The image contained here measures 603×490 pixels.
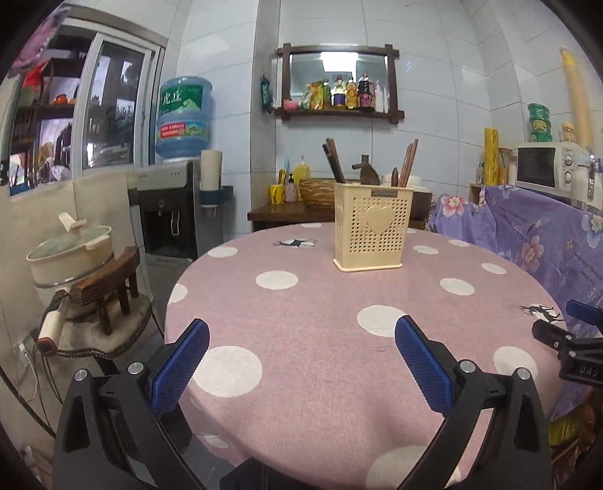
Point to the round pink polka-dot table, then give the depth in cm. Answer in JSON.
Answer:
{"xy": [301, 301], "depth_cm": 31.9}

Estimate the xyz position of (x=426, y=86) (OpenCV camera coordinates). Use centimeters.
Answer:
(78.7, -105.2, 101.6)

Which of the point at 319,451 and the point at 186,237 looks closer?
the point at 319,451

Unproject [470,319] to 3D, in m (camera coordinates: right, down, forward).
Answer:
(0.232, 0.092, 0.248)

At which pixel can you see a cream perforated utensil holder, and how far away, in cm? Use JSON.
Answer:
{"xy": [371, 227], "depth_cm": 38.7}

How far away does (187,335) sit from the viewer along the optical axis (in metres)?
0.09

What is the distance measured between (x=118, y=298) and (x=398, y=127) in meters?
1.54

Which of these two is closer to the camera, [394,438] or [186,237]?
[394,438]

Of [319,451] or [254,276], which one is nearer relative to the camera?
[319,451]

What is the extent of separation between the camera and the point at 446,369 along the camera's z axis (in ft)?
0.20

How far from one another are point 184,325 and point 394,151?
1.38 m

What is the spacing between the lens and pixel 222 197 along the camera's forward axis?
0.91 metres

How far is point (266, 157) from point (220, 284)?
1.02 meters

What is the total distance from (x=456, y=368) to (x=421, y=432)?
12.0 centimetres

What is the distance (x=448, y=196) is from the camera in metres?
0.88

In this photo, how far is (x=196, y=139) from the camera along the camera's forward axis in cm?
83.7

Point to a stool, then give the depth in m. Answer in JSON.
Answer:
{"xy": [117, 325], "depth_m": 0.370}

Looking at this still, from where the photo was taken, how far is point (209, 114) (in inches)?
35.19

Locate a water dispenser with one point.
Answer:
(169, 210)

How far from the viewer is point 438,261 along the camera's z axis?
45.5cm

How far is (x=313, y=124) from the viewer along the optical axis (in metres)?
1.25
